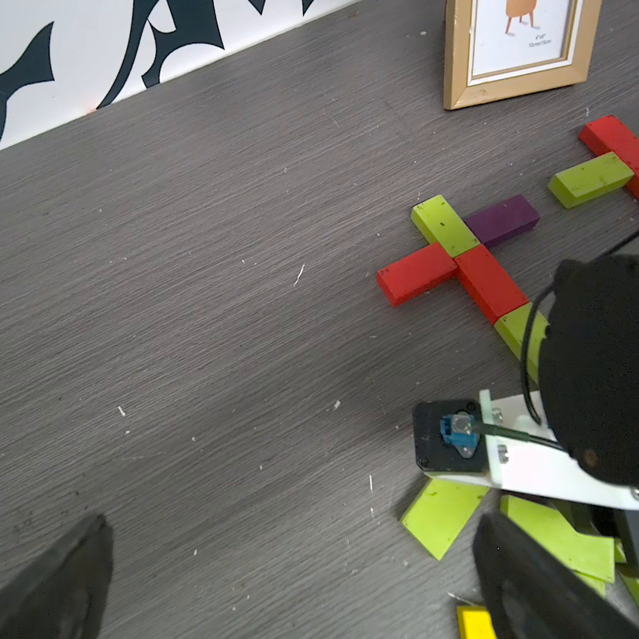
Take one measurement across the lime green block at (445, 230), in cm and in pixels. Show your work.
True size ~ 5.7 cm
Edge pixels: (422, 203), (463, 252)
Size in the image = sqrt((463 - 422)**2 + (252 - 203)**2) = 64 px
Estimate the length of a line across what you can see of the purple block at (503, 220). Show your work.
True size ~ 5.7 cm
Edge pixels: (474, 233), (533, 208)
Size in the image = sqrt((533 - 474)**2 + (233 - 208)**2) = 64 px
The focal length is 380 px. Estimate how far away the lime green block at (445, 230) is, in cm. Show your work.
Depth = focal length * true size / size in the image = 380 * 5.7 / 64 = 33.8 cm
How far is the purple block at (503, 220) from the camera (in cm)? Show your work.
Depth = focal length * true size / size in the image = 380 * 5.7 / 64 = 33.8 cm
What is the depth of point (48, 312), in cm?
37.0
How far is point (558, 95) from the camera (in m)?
0.41
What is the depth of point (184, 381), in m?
0.32
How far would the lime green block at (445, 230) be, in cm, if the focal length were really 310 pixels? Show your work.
Depth = focal length * true size / size in the image = 310 * 5.7 / 64 = 27.6 cm
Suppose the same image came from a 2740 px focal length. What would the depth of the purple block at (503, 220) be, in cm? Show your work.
Depth = focal length * true size / size in the image = 2740 * 5.7 / 64 = 244.0 cm
